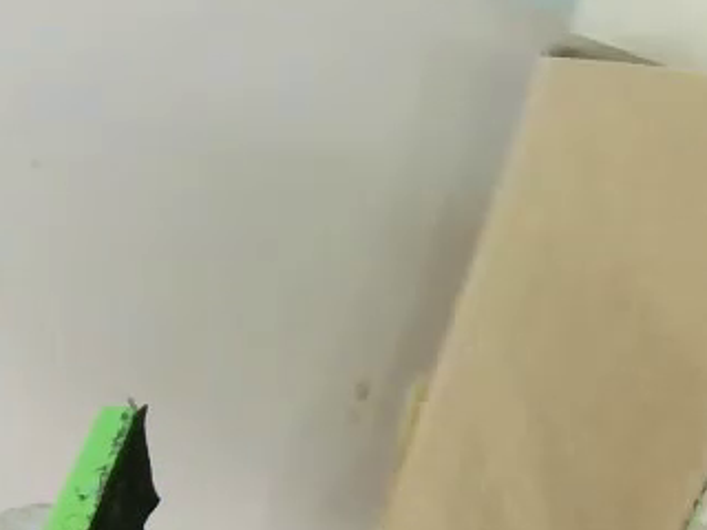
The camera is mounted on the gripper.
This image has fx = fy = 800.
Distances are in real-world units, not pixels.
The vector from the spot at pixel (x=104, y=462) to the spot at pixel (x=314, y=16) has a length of 24.2 cm.
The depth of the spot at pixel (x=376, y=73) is 31.7 cm.
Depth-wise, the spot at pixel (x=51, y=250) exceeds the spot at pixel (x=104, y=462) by 25.4 cm.
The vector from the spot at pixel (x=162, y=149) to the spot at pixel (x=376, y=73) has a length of 10.3 cm.
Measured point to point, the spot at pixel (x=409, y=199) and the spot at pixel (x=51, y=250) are 17.9 cm apart.
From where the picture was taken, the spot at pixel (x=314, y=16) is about 32.0 cm away.
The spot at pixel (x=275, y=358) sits 34.9 cm from the camera.
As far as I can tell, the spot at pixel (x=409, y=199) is 32.1 cm from the camera.
